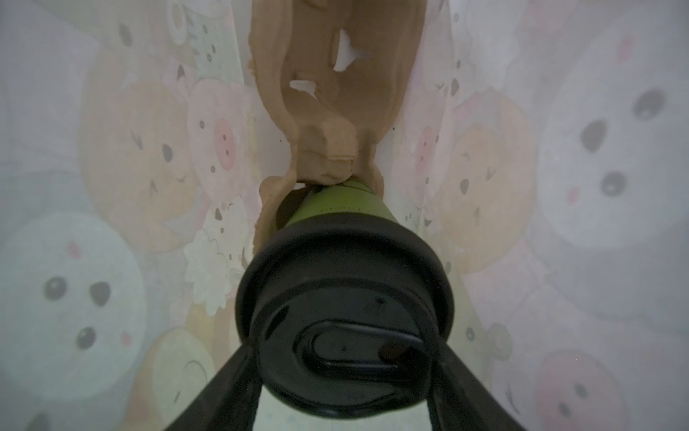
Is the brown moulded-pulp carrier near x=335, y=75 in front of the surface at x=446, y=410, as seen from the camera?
no

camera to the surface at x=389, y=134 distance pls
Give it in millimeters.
The surface at x=389, y=134 sits about 185 mm away.

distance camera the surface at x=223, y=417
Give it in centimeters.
Depth: 6.5 cm.

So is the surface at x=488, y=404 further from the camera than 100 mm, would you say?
no

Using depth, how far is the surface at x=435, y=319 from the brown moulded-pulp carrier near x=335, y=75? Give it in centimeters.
About 15.6 cm apart.

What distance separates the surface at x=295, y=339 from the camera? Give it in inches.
Close to 3.0 in.

